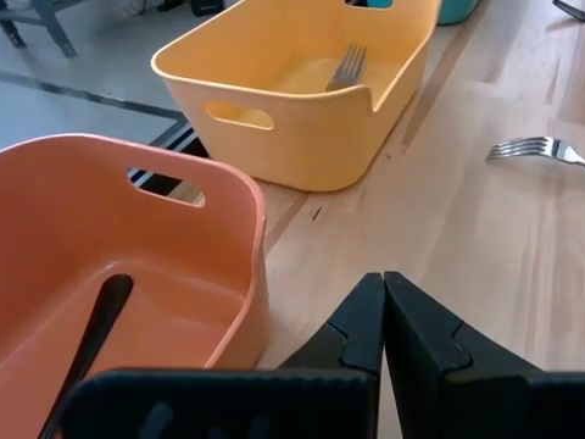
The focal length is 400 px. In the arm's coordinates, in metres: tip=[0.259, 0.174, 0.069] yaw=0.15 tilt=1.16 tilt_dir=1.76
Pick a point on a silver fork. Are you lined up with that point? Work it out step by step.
Silver fork: pixel (546, 146)
Spot straight below the gripper: (394, 409)
Gap right in the picture ≈ 0.114 m
Gap up in the picture ≈ 0.158 m
Picture right, in the arm's axes = (cos(yaw), sin(yaw)) = (cos(0.15), sin(0.15)) = (0.989, 0.149)
Picture up, in the arm's axes = (-sin(yaw), cos(yaw)) = (-0.149, 0.989)
Move = gap right × picture right + gap up × picture up = 0.114 × (0.989, 0.149) + 0.158 × (-0.149, 0.989) = (0.089, 0.173) m
New position = tip + move = (0.259, 0.174) + (0.089, 0.173) = (0.348, 0.347) m
Distance to move = √(0.089² + 0.173²) = 0.195 m
Lined up (within 0.02 m)? 0.195 ≥ 0.02, so no
